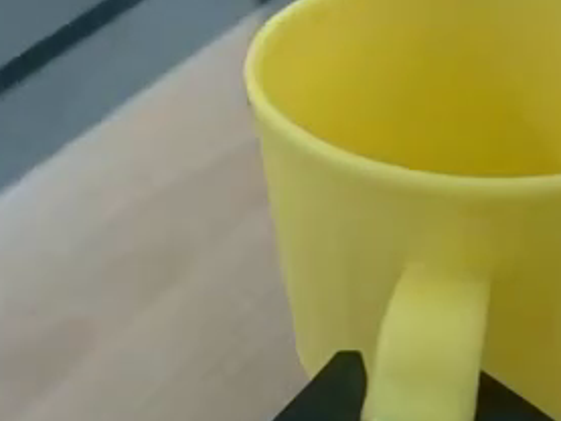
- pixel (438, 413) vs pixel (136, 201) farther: pixel (136, 201)
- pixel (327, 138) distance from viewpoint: 15 centimeters
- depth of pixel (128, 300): 24 centimeters
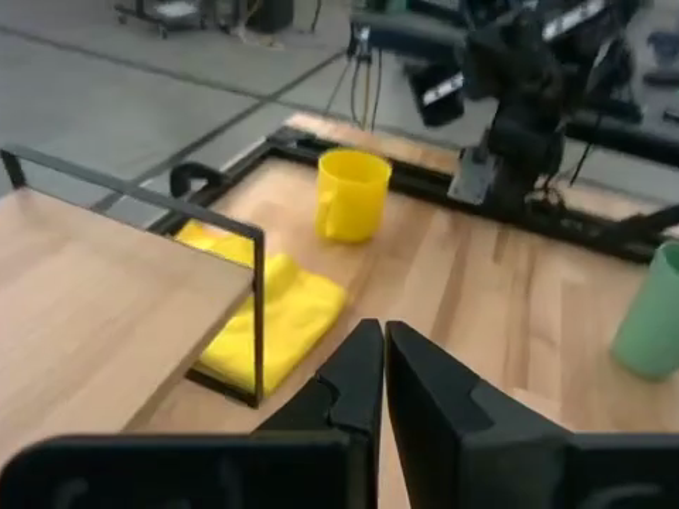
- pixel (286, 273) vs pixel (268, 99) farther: pixel (268, 99)
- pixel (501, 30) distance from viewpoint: 40 centimeters
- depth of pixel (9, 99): 267 centimeters
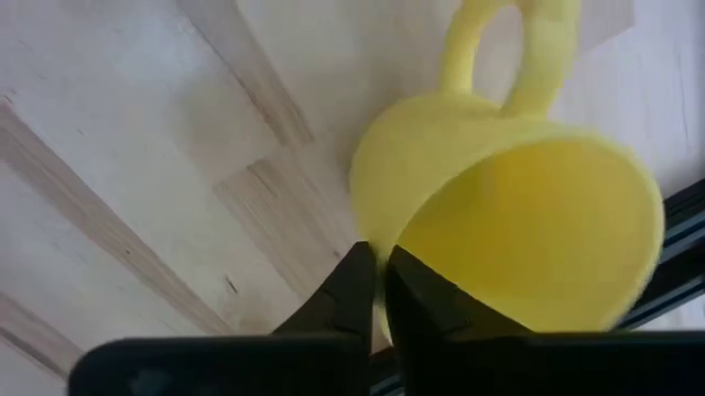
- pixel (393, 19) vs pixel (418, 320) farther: pixel (393, 19)
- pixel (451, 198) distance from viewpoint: 16 centimeters
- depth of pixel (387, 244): 10 centimeters
